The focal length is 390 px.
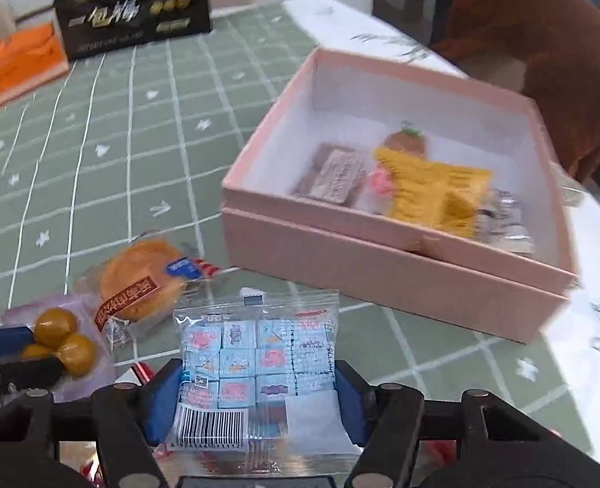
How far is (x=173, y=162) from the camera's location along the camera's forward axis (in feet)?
1.065

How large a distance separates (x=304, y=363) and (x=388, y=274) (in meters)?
0.099

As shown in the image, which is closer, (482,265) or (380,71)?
(482,265)

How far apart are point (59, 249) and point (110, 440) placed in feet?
0.826

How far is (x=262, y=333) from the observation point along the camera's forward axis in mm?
134

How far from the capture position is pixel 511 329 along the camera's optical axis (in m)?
0.214

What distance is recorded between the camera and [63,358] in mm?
187

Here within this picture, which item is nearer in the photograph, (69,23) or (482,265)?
(482,265)

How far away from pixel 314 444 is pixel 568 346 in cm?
20.9

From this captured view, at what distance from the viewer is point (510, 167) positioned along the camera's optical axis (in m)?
0.324

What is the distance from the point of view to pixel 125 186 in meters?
0.306

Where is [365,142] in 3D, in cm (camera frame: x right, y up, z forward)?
(5.8, 8.8, 33.7)

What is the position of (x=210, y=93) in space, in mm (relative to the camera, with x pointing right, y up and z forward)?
(-94, 165, 402)

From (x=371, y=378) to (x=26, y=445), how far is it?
18.2cm

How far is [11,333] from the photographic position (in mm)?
182

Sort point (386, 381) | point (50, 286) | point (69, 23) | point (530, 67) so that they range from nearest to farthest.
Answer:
point (386, 381) < point (50, 286) < point (69, 23) < point (530, 67)

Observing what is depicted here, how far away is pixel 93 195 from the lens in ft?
0.983

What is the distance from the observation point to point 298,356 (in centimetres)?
13.0

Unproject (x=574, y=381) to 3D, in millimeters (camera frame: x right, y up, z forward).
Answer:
(183, -83, 202)

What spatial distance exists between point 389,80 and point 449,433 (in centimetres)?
31.0

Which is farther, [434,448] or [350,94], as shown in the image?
[350,94]

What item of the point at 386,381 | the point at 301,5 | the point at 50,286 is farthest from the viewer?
the point at 301,5

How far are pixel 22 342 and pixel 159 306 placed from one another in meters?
0.090
